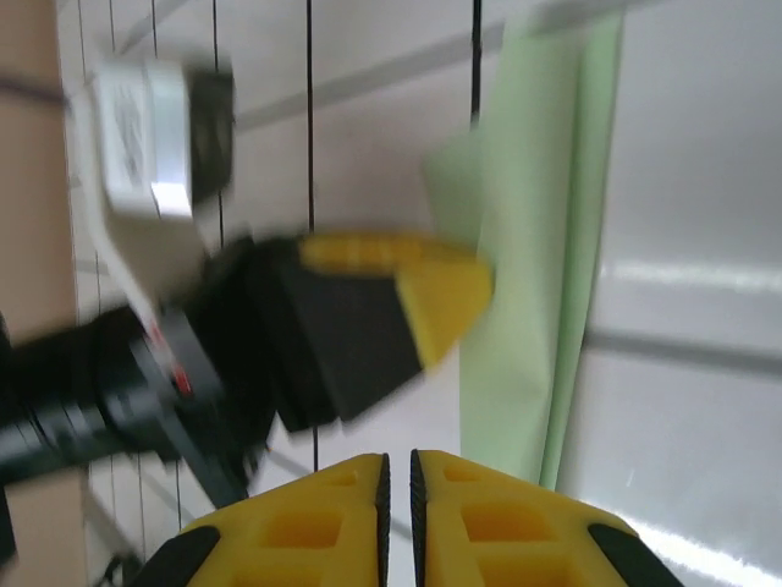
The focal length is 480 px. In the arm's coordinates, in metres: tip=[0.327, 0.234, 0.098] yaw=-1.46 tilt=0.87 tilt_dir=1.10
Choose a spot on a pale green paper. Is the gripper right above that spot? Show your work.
Pale green paper: at (506, 184)
Where the gripper would land: (587, 398)
Gap right in the image: about -0.026 m
Gap up in the image: about 0.071 m
Image right, in the arm's axes = (cos(yaw), sin(yaw)) = (cos(-1.46), sin(-1.46)) = (0.111, -0.994)
Image up, in the arm's axes = (-sin(yaw), cos(yaw)) = (0.994, 0.111)
Move = gap right * image right + gap up * image up = -0.026 * (0.111, -0.994) + 0.071 * (0.994, 0.111) = (0.068, 0.034) m
Goal = tip + move = (0.327, 0.234) + (0.068, 0.034) = (0.395, 0.268) m
Length of the move = sqrt(0.068^2 + 0.034^2) = 0.076 m
Lined up (within 0.02 m)? 0.076 >= 0.02, so no
